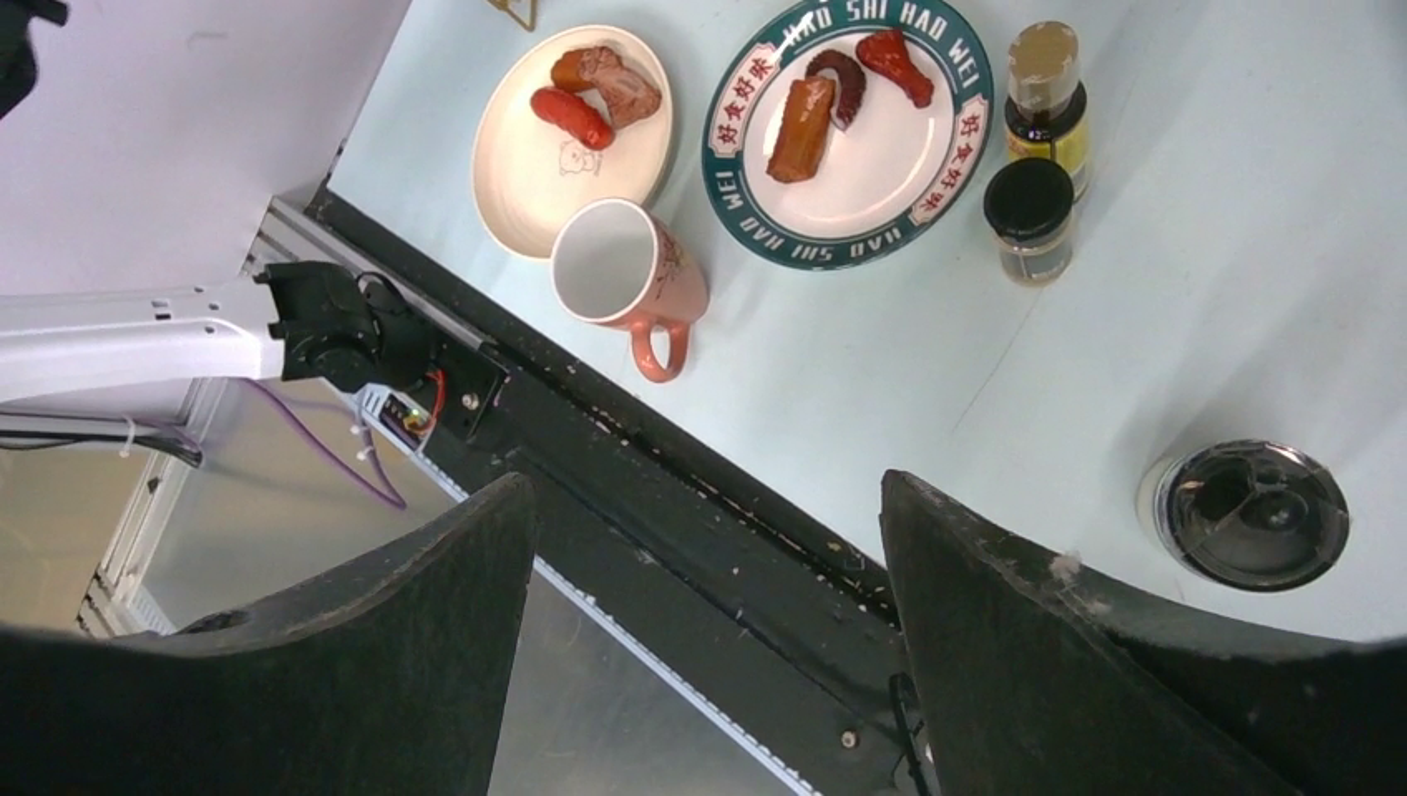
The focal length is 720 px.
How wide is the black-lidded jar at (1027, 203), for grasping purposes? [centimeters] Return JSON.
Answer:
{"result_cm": 4}
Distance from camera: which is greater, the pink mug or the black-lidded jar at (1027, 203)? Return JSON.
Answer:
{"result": "pink mug"}
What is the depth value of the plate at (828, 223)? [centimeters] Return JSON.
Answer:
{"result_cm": 49}
